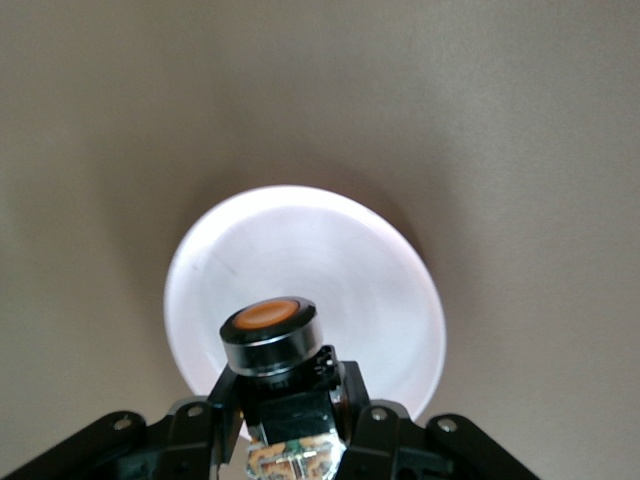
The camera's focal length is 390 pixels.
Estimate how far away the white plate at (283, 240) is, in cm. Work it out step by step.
True size ≈ 17.9 cm
Opposite edges: (167, 281), (441, 311)
Size in pixels = √((441 − 167)² + (311 − 281)²) = 276 px
Distance = focal length × true size ÷ size in pixels = 390 × 17.9 ÷ 276 = 25.3 cm
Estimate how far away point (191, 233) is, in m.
0.251
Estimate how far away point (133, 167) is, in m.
0.273
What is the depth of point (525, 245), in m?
0.223
